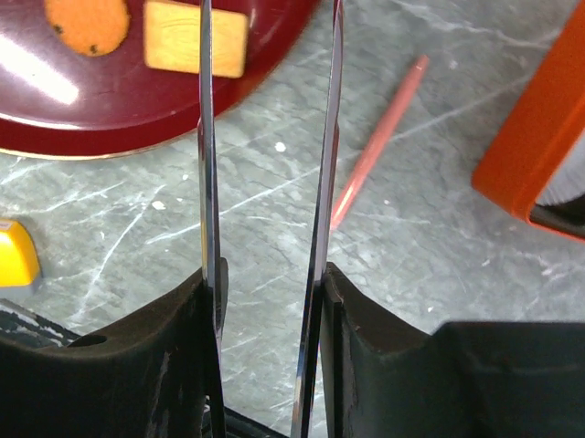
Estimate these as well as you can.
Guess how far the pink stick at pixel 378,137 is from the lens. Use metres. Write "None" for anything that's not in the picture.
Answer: Around 0.277 m.
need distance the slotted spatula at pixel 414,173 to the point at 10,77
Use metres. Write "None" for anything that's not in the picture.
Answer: None
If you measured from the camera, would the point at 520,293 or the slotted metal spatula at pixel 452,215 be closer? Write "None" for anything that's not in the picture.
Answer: None
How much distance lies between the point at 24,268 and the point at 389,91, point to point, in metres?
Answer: Around 0.274 m.
